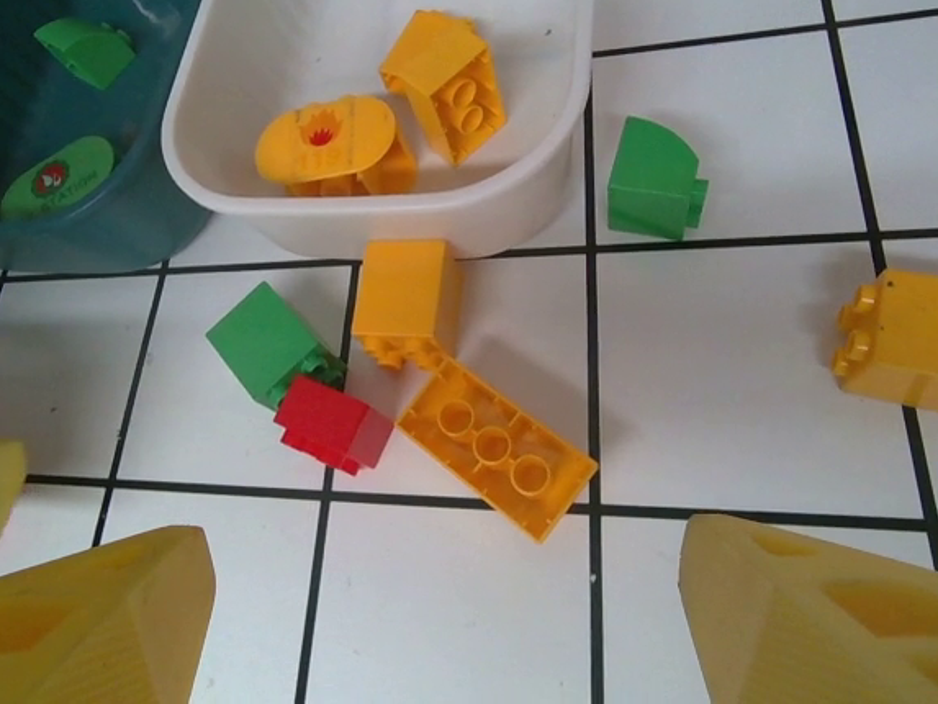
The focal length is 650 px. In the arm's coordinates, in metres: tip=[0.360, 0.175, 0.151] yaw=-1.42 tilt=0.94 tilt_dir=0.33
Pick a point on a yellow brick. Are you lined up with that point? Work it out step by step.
Yellow brick: pixel (896, 352)
Going straight down, the gripper lands at: (547, 599)
Error right in the picture ≈ 0.111 m
Error up in the picture ≈ 0.061 m
Picture right, in the arm's axes = (cos(yaw), sin(yaw)) = (cos(-1.42), sin(-1.42)) = (0.150, -0.989)
Picture up, in the arm's axes = (-sin(yaw), cos(yaw)) = (0.989, 0.150)
Move = error right * picture right + error up * picture up = 0.111 * (0.150, -0.989) + 0.061 * (0.989, 0.150) = (0.077, -0.101) m
Target = tip + move = (0.360, 0.175) + (0.077, -0.101) = (0.437, 0.074) m
Length of the move = sqrt(0.077^2 + (-0.101)^2) = 0.127 m
Lined up (within 0.02 m)? 0.127 >= 0.02, so no
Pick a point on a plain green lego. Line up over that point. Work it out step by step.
Plain green lego: pixel (267, 344)
Going straight down, the gripper lands at: (547, 599)
Error right in the picture ≈ -0.092 m
Error up in the picture ≈ 0.089 m
Picture right, in the arm's axes = (cos(yaw), sin(yaw)) = (cos(-1.42), sin(-1.42)) = (0.150, -0.989)
Picture up, in the arm's axes = (-sin(yaw), cos(yaw)) = (0.989, 0.150)
Move = error right * picture right + error up * picture up = -0.092 * (0.150, -0.989) + 0.089 * (0.989, 0.150) = (0.074, 0.104) m
Target = tip + move = (0.360, 0.175) + (0.074, 0.104) = (0.434, 0.279) m
Length of the move = sqrt(0.074^2 + 0.104^2) = 0.128 m
Lined up to begin with (within 0.02 m)? 0.128 >= 0.02, so no
